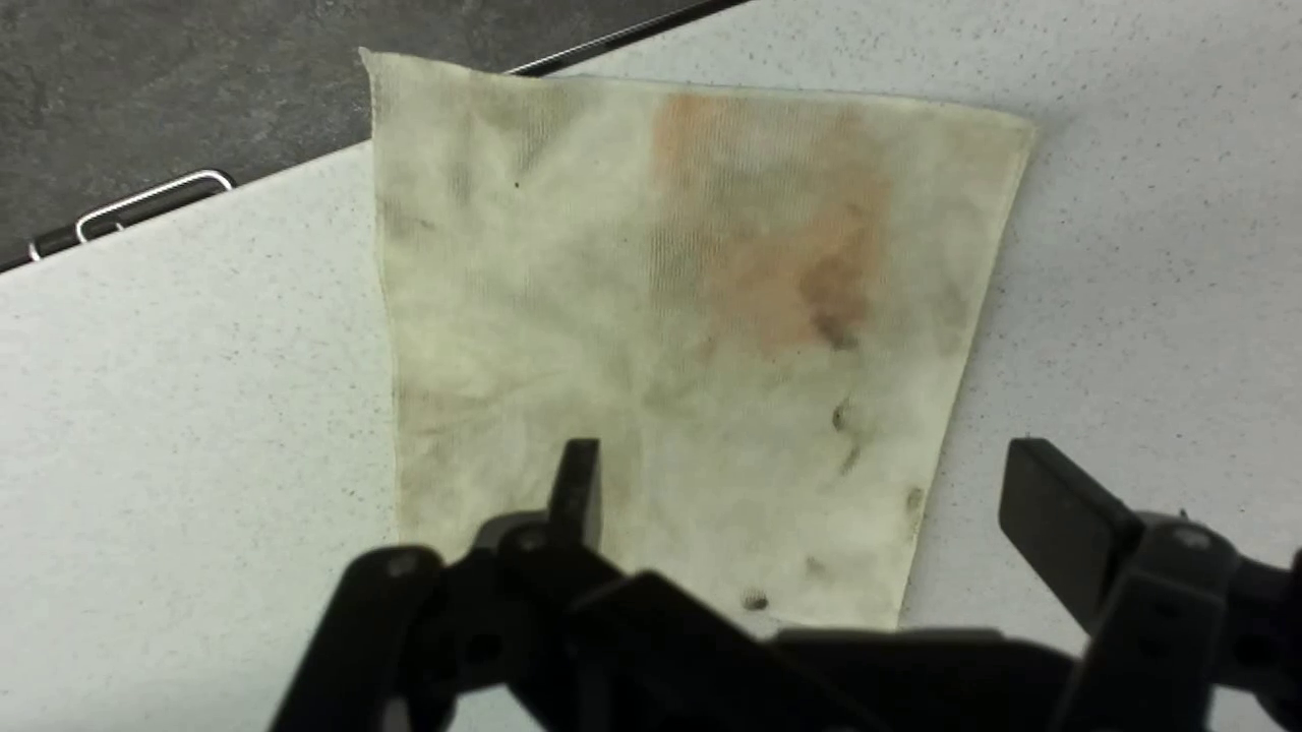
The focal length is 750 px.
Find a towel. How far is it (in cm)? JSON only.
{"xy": [689, 257], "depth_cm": 35.2}
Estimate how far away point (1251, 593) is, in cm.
11.1
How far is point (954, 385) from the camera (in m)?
0.377
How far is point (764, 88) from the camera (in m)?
0.320
